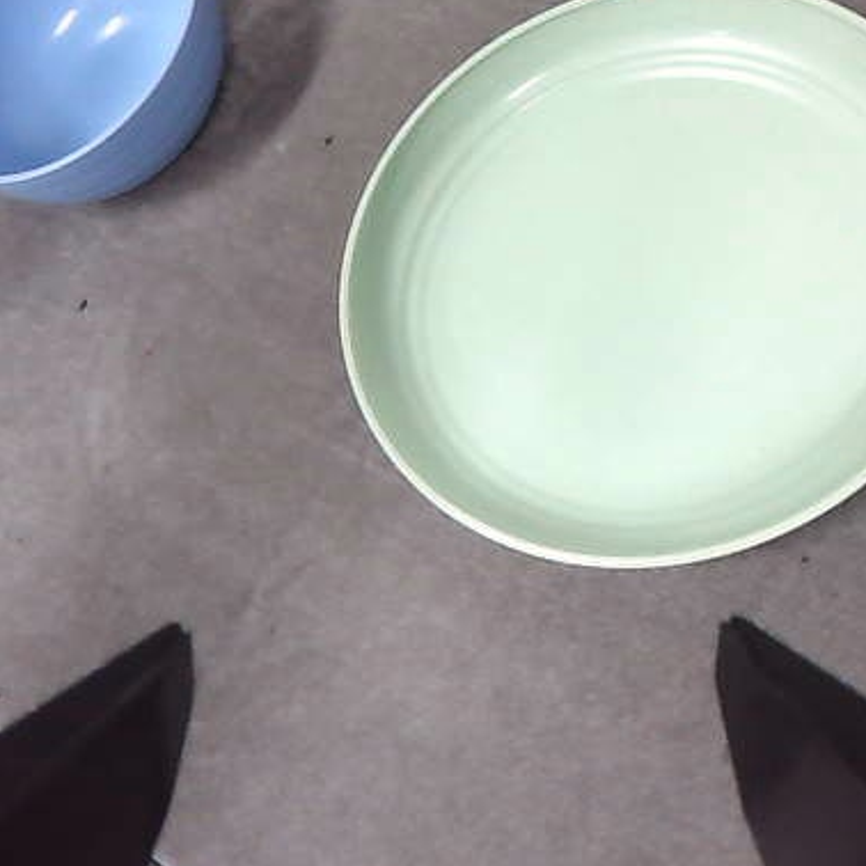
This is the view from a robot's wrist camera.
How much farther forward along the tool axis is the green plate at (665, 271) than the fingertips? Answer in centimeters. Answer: Estimated 23.3 cm.
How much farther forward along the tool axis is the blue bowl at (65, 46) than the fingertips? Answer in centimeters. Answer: Estimated 38.5 cm.
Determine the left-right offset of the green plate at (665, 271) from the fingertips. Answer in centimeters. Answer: Around 7.0 cm right.
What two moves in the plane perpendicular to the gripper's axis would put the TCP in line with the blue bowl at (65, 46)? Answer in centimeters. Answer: It's 17.3 cm left and 5.4 cm up.
